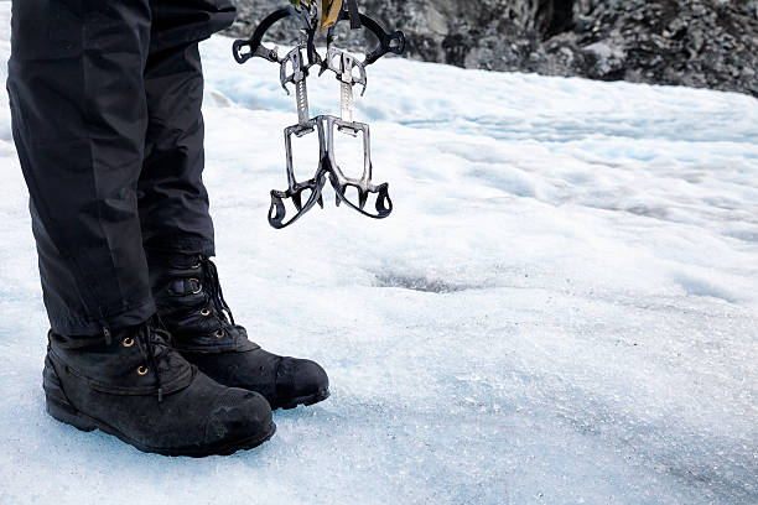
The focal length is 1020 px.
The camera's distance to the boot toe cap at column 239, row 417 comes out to 4.0 feet.
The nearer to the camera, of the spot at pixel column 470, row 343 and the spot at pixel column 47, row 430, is the spot at pixel column 47, row 430.
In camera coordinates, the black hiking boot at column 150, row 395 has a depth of 4.1 feet.
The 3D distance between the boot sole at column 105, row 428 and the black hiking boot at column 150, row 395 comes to 0.2 feet.
